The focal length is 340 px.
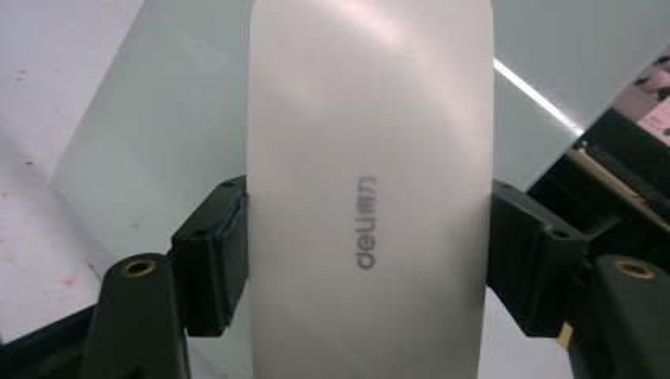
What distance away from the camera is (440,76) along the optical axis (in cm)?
8.4

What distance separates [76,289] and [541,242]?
0.740 ft

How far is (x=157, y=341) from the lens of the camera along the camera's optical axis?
50 mm

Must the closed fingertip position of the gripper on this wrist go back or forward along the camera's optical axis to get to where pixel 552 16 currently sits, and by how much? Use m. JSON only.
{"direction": "forward", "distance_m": 0.026}

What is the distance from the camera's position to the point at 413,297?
8.6 centimetres

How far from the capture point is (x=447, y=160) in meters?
0.084

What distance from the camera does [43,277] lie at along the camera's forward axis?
0.612 ft

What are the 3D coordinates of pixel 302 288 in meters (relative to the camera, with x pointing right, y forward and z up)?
(-0.008, 0.087, -0.025)

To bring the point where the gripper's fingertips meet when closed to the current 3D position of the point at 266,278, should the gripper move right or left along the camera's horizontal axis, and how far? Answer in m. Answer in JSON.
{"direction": "left", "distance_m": 0.026}

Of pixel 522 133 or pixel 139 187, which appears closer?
pixel 522 133

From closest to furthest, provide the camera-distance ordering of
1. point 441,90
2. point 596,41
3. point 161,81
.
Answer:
point 441,90, point 596,41, point 161,81

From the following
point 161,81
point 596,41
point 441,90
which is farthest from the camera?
point 161,81

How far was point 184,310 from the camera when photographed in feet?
0.217

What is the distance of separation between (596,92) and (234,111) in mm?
161

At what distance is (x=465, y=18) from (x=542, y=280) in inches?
2.49

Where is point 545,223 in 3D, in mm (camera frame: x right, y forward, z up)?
(45, 72, -7)

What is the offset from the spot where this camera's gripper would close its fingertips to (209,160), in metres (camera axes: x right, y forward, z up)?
(-0.076, 0.071, 0.022)

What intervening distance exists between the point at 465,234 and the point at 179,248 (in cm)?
6.6

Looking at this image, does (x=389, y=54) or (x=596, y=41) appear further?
(x=596, y=41)

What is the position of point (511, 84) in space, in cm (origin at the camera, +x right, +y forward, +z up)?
(7.5, 14.4, 4.4)

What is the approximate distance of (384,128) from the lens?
0.084 metres

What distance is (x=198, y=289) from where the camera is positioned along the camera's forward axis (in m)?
0.070

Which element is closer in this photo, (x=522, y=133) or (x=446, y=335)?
(x=446, y=335)

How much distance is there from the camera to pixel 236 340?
0.188 m

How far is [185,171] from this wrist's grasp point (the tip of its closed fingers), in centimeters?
12.0

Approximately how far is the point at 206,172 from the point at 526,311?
16.0 cm

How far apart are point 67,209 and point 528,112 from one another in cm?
26.8
